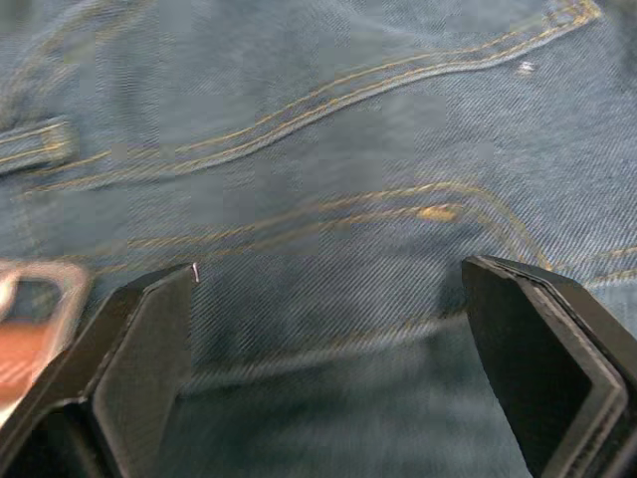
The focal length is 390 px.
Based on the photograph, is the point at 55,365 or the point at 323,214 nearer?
the point at 55,365

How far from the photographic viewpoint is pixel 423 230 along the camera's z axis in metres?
0.11

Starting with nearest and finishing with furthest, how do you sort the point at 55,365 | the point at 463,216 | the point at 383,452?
the point at 55,365 < the point at 383,452 < the point at 463,216

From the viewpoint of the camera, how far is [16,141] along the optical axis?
0.13 m

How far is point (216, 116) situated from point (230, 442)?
101 mm

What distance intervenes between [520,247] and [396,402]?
5.5cm

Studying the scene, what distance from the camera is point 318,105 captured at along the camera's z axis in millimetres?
134

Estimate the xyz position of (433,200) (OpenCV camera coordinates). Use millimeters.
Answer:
(35, -11, 117)

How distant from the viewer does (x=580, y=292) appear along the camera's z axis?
7.2 centimetres

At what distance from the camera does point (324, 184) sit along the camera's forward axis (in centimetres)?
12.2

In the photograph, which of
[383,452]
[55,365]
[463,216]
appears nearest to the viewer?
[55,365]

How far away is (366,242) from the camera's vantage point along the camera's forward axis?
113 mm

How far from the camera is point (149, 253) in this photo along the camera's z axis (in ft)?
0.38

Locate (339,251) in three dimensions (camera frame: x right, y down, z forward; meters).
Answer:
(0.007, 0.004, 0.113)

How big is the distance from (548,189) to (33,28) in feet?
0.63

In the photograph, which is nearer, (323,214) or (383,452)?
(383,452)

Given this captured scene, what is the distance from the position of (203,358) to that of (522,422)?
0.07 meters

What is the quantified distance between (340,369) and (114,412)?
55mm

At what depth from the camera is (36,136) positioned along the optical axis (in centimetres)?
13.0

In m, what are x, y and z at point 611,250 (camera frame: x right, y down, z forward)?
(0.083, 0.004, 0.109)

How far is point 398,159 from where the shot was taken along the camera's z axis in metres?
0.12

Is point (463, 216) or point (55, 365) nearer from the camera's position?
point (55, 365)
